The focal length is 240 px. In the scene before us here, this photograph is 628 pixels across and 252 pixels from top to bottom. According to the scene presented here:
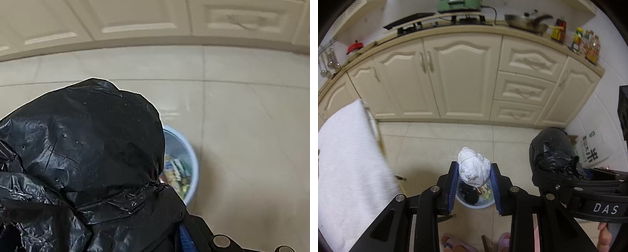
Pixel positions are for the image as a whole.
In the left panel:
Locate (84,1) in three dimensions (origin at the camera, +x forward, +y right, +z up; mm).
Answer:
(711, -216, 427)

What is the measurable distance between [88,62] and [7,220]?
101.8 centimetres

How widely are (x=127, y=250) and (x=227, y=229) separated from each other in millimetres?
742

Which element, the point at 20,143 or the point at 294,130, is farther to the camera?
the point at 294,130

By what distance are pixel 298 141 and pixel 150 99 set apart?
0.585 meters

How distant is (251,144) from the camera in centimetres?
78.9

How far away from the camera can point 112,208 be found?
8.1 cm

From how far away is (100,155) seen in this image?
82 mm

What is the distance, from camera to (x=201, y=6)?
2.334 ft

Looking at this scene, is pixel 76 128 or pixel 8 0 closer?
pixel 76 128

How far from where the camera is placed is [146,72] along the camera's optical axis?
94.5 cm

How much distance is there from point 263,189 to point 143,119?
0.764 metres

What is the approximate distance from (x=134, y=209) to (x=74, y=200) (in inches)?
0.86

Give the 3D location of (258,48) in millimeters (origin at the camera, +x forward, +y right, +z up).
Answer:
(890, 439, 308)

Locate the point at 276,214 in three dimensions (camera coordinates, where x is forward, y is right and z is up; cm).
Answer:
(70.0, 42.7, -28.1)

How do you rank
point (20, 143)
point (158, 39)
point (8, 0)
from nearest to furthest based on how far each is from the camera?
point (20, 143), point (8, 0), point (158, 39)

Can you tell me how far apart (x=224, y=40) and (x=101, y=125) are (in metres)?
0.907

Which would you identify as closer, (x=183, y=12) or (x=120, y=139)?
(x=120, y=139)

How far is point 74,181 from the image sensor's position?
77 mm

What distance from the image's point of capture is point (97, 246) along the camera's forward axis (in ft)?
0.250

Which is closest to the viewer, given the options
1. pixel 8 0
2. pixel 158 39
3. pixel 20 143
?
pixel 20 143

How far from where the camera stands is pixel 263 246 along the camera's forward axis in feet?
2.209

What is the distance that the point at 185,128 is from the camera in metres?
0.846
